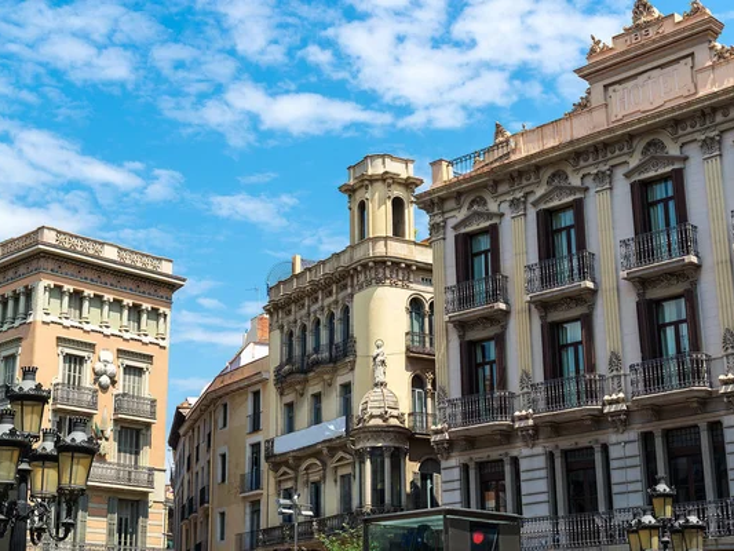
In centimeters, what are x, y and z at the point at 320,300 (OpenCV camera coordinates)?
(-191, 104, 4860)

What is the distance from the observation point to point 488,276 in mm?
35985

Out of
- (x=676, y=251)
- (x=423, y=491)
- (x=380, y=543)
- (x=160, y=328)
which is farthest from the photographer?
(x=160, y=328)

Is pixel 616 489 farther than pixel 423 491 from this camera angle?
No

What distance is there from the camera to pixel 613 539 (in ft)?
102

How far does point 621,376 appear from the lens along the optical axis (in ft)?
105

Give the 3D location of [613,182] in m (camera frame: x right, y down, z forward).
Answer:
(6.94, -2.62, 33.50)

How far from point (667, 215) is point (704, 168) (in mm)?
1671

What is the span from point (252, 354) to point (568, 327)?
3062 cm

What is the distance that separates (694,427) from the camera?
100 feet

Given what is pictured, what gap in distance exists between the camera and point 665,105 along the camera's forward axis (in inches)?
1283

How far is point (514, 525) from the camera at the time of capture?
1823cm

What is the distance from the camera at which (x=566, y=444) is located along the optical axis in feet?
108

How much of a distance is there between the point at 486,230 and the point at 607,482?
8741 millimetres

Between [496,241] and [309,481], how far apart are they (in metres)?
15.6

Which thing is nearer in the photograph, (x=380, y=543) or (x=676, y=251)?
(x=380, y=543)

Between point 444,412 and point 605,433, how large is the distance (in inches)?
221

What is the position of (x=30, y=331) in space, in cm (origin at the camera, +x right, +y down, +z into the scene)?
(-1416, 235, 5028)

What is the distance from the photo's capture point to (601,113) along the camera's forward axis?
3419cm

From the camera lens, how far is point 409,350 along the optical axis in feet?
149

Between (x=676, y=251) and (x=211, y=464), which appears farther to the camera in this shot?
(x=211, y=464)

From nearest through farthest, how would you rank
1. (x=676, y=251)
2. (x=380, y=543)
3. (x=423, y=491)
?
1. (x=380, y=543)
2. (x=676, y=251)
3. (x=423, y=491)

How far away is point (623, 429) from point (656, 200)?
6360mm
